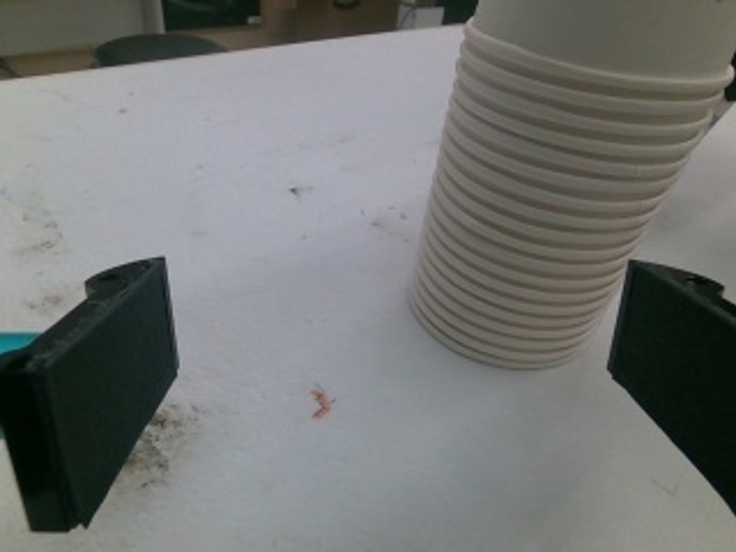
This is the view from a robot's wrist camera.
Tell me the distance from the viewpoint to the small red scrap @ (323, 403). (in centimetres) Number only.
15.1
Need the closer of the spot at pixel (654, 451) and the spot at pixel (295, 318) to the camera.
spot at pixel (654, 451)
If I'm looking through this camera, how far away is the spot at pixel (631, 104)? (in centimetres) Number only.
12.3
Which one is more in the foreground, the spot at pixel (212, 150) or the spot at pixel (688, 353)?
spot at pixel (688, 353)
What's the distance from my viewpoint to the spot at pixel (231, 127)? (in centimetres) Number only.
32.0
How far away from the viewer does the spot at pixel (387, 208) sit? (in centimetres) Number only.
25.5
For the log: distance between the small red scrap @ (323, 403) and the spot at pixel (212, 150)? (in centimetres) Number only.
19.3
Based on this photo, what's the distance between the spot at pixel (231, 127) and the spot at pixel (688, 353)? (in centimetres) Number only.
29.6
